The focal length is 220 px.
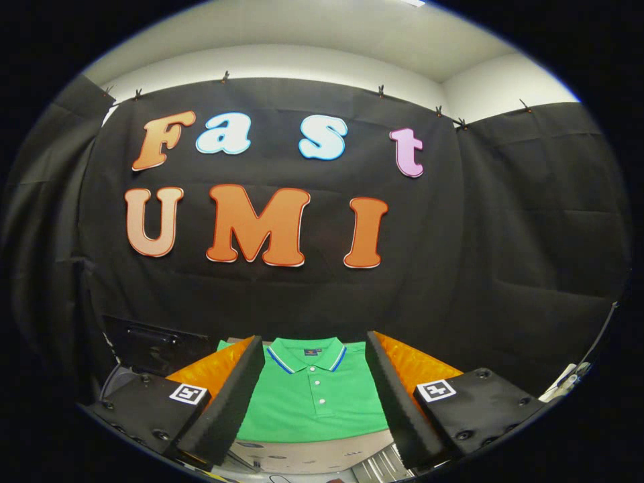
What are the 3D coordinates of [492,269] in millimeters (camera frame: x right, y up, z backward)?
(852, -154, -818)

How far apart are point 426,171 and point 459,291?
722 millimetres

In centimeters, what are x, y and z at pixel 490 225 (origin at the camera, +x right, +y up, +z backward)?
(85.3, 9.5, -84.3)

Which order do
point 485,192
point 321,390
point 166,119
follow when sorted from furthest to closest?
point 485,192, point 166,119, point 321,390

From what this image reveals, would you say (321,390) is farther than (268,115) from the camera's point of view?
No

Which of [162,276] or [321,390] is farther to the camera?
[162,276]

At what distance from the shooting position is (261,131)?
29.32 inches

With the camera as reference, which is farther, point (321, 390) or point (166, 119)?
point (166, 119)

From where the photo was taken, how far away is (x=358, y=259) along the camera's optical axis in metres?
0.843

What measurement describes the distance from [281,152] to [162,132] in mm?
597

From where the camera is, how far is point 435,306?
93.2cm

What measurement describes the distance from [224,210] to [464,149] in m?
1.303

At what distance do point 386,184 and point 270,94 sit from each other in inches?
28.10

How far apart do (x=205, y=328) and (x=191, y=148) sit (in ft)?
2.854

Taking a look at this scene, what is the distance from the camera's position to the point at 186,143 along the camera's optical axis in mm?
682

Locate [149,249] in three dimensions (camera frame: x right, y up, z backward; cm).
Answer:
(-71.8, -3.7, -68.9)

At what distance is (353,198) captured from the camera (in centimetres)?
83.3

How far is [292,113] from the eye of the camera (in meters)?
0.768

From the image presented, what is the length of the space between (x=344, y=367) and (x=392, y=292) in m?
0.589

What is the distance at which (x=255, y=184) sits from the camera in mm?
756

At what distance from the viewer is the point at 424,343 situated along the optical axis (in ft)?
3.062

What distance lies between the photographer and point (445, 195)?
3.058 ft

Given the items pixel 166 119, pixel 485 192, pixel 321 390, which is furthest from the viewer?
pixel 485 192
